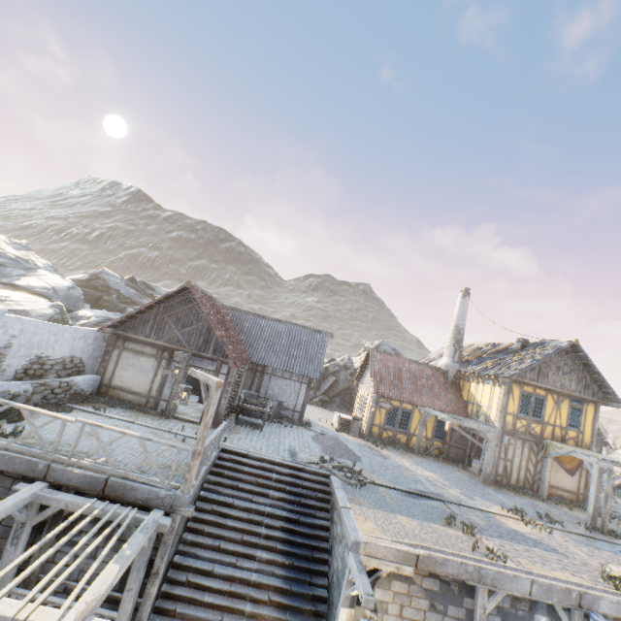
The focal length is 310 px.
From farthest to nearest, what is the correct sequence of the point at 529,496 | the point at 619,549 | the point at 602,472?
the point at 529,496 > the point at 602,472 > the point at 619,549

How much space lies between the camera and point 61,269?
262 feet

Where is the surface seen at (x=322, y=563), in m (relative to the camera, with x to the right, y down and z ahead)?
(0.38, 7.85, 9.64)

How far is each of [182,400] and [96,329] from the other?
707 centimetres

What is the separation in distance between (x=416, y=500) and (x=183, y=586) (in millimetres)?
8328

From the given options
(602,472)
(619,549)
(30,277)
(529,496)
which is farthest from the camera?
(30,277)

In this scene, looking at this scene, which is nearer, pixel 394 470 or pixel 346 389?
pixel 394 470

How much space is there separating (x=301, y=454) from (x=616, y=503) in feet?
61.8

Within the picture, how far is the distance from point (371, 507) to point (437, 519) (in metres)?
2.51

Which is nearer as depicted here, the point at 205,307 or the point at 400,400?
the point at 205,307

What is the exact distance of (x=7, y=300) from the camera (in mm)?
15016

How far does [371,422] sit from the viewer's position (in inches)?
787

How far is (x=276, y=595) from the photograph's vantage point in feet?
28.4

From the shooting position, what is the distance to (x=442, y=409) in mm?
20156

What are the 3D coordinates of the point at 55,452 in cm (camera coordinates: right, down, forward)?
(-649, 362, 791)

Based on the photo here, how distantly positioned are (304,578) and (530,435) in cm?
1522

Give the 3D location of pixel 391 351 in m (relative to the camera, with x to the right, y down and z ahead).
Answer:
(7.97, 4.05, 30.53)

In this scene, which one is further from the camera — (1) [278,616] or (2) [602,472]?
(2) [602,472]

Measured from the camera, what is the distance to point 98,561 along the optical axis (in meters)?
5.55

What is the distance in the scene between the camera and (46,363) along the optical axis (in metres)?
11.6

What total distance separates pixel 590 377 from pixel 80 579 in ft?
79.8

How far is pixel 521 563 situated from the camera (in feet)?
30.0

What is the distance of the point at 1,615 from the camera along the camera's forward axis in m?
4.34
